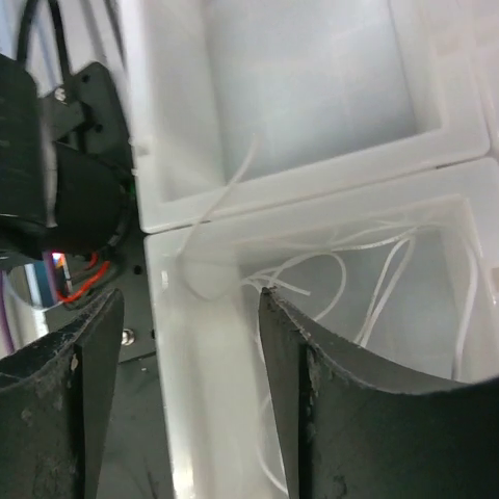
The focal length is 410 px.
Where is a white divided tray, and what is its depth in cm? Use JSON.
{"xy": [353, 93], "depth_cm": 20.3}
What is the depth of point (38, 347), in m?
0.093
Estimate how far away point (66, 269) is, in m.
0.284
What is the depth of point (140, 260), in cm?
24.8
